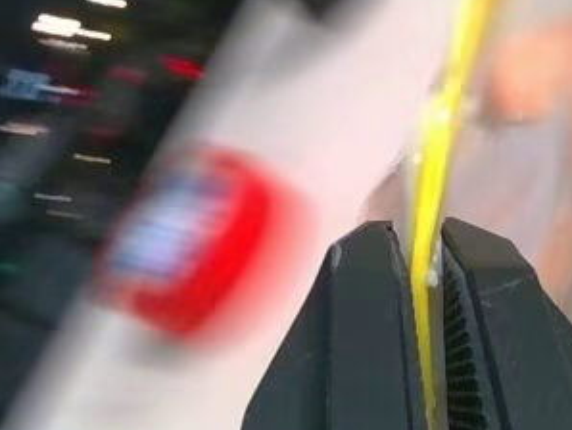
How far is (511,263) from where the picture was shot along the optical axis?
3.14 inches

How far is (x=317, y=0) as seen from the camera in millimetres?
527

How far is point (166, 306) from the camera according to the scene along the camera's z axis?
391 millimetres

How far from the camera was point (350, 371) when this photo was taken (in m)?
0.068

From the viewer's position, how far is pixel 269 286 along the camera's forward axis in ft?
1.323

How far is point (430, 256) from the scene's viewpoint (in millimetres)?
88

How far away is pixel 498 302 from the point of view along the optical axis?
7.4cm

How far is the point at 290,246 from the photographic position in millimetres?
410

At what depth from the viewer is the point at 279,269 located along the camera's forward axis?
1.330ft
